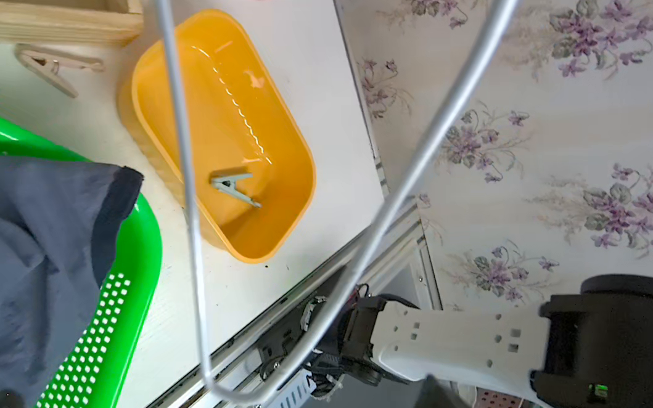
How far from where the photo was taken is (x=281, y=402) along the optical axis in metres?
0.56

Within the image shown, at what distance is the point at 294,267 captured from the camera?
58.6cm

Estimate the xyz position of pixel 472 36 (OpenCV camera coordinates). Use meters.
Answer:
(0.204, -0.234, 0.668)

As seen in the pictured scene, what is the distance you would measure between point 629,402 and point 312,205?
38.9 centimetres

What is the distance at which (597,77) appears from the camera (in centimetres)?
61.6

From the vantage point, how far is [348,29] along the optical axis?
2.507 feet

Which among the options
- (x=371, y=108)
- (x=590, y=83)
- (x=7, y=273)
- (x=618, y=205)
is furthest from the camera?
(x=371, y=108)

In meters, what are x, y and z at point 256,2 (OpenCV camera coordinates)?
(-0.095, -0.252, 0.532)

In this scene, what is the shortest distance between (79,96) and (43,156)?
128mm

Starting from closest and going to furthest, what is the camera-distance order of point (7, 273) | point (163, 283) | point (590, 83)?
point (7, 273), point (163, 283), point (590, 83)

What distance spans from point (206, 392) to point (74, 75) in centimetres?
36.0

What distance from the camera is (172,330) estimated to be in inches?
17.27

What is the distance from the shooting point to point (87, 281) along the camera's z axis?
0.28 meters

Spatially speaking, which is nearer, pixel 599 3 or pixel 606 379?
pixel 606 379

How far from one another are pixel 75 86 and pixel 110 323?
0.21 meters

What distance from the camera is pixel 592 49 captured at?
60.6 centimetres

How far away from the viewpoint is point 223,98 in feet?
1.58

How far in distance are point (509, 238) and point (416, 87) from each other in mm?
273

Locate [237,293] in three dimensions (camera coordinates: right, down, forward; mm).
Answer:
(-114, 104, 509)

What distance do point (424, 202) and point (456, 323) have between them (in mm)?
423

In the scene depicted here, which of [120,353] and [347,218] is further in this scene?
[347,218]

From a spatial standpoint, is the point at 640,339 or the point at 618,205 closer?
the point at 640,339

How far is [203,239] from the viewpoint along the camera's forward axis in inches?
18.41
